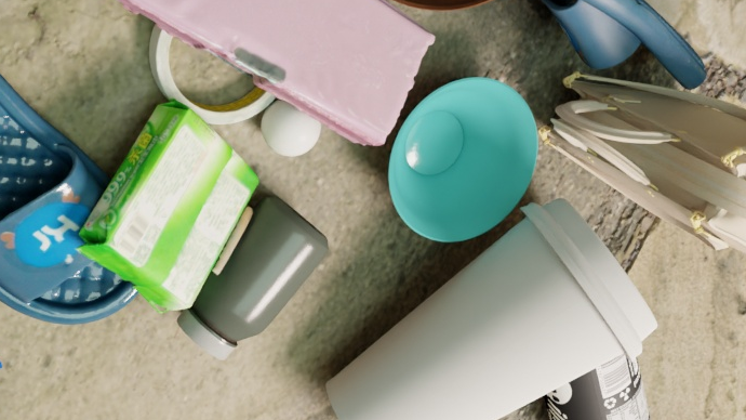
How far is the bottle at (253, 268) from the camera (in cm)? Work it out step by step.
Opposite edges: (302, 216), (196, 344)
Actual size ≈ 11.3 cm
Size in the image = sqrt((302 - 196)^2 + (344 - 216)^2) = 166 px
Focal length ≈ 990 px
Distance from the camera = focal length * actual size / size in the image = 990 * 11.3 / 166 = 67.4 cm
